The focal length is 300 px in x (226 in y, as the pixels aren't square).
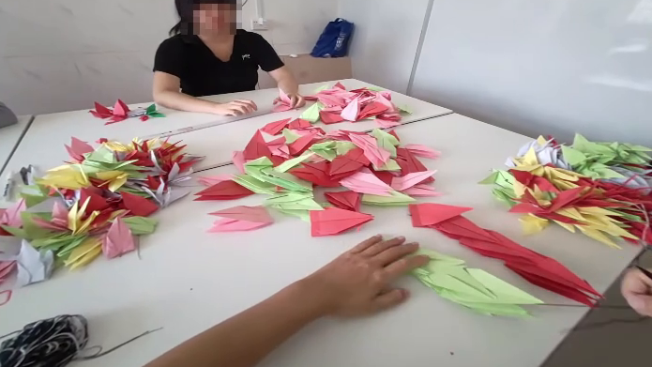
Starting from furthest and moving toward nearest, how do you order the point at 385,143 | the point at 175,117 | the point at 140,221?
the point at 175,117 → the point at 385,143 → the point at 140,221

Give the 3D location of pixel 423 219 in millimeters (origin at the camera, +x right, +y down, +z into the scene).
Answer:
(172, 80, 555)

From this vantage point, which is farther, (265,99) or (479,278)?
(265,99)

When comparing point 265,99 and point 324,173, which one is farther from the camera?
point 265,99

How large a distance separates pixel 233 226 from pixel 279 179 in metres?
0.137

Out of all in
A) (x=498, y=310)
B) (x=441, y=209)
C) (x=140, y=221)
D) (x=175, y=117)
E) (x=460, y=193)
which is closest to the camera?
(x=498, y=310)

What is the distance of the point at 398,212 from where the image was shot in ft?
1.872

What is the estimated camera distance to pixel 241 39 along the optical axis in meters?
1.076

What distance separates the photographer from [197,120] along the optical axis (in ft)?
2.955

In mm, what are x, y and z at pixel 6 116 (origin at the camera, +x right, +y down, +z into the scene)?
(-950, -262, 851)

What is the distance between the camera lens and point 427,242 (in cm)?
51.2

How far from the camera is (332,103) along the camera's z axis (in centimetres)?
98.4

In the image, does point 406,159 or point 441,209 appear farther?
point 406,159

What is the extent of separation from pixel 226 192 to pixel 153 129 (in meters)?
0.470

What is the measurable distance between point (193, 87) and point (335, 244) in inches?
42.53

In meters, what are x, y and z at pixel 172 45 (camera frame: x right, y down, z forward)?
(-0.590, -0.691, 1.009)

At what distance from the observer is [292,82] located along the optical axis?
117.2cm

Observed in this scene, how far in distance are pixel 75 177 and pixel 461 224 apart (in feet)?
2.214

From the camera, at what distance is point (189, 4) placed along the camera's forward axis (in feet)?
2.712

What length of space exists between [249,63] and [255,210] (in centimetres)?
98.8

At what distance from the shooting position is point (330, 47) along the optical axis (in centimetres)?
212.2

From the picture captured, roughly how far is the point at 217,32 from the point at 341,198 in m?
0.985

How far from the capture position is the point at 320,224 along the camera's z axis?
52.7 cm
